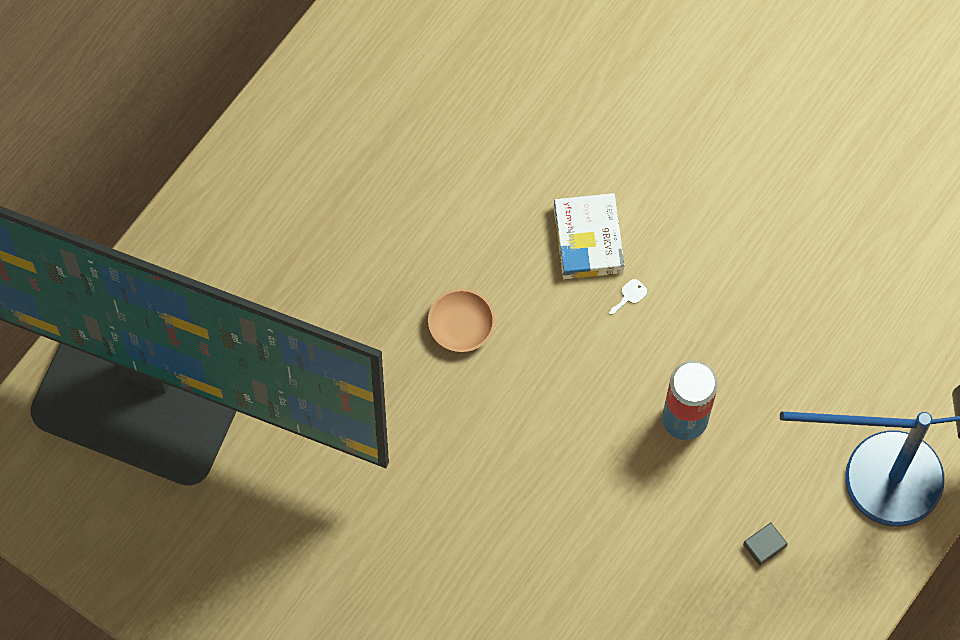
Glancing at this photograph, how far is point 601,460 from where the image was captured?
333.3 centimetres

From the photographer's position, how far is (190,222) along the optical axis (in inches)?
134.90

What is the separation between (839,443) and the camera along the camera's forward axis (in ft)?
10.97

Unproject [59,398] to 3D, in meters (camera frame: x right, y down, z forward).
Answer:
(-0.481, 0.090, 3.341)

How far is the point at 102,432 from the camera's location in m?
3.33

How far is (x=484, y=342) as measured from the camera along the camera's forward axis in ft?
11.02

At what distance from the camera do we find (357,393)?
9.898 feet

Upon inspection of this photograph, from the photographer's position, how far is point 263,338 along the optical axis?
2.97 m

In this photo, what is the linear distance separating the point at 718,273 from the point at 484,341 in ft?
0.95

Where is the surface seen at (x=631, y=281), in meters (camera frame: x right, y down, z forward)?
(0.176, -0.045, 3.404)

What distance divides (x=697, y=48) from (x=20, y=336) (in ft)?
3.66

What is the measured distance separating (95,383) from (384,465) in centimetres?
36.7

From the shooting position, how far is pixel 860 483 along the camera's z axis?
10.868ft

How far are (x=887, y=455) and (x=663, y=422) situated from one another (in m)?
0.26

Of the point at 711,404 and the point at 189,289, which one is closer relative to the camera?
the point at 189,289

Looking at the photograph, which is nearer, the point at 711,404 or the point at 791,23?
the point at 711,404
